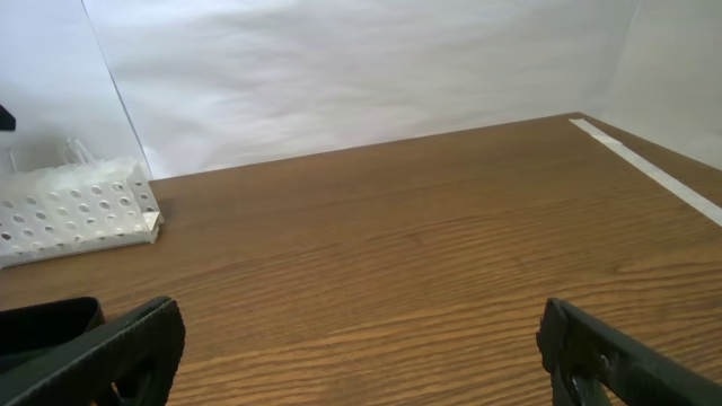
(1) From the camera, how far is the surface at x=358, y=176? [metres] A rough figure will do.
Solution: 0.56 metres.
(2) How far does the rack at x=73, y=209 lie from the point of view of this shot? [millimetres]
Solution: 418 millimetres.
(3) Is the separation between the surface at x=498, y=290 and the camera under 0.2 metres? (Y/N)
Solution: N.
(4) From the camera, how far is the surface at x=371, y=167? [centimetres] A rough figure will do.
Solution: 58 centimetres.
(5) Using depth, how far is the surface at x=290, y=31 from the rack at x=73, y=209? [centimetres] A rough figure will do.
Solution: 36 centimetres.
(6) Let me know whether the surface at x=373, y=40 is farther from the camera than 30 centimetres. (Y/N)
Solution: Y.
